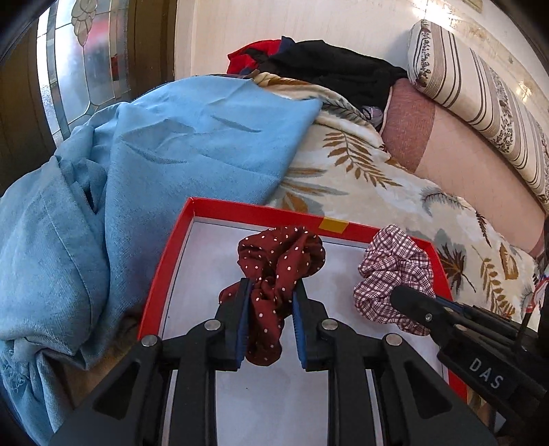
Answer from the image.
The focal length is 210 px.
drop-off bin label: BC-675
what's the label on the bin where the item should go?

BC-675

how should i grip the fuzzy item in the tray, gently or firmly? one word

gently

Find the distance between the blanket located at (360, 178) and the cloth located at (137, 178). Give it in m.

about 0.291 m

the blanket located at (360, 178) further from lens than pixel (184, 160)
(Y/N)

Y

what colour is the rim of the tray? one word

red

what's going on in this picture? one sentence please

a black gripper is over a tray holding a polka-dot fabric item and a fuzzy one, with a blue cloth and a leaf-print cover around it.

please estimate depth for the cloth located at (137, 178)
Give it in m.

about 0.164 m

